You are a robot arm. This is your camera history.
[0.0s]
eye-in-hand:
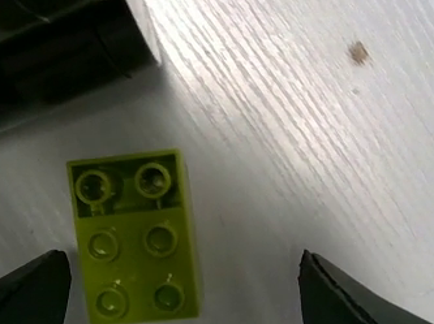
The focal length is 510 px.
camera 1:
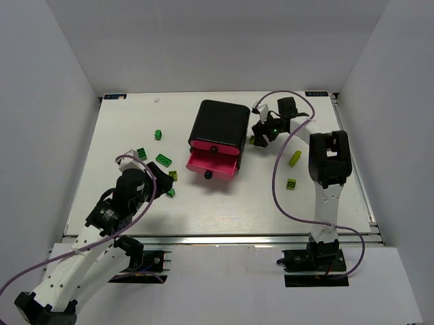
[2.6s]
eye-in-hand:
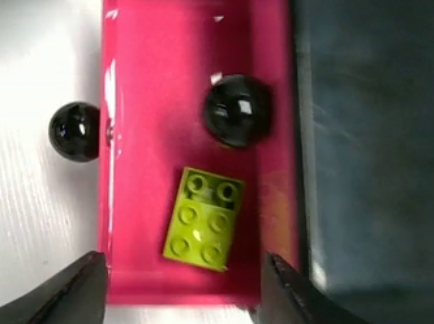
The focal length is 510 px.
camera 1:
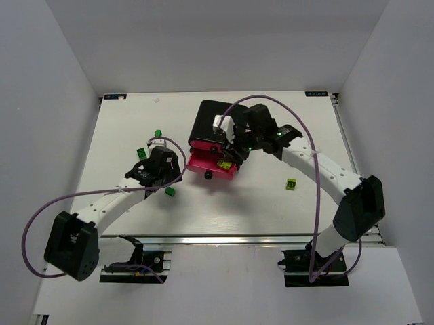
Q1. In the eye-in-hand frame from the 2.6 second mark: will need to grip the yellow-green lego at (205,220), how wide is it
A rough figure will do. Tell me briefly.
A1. I'd say 3 centimetres.

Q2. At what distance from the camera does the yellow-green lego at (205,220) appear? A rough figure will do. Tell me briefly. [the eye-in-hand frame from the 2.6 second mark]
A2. The camera is 26 centimetres from the yellow-green lego at (205,220).

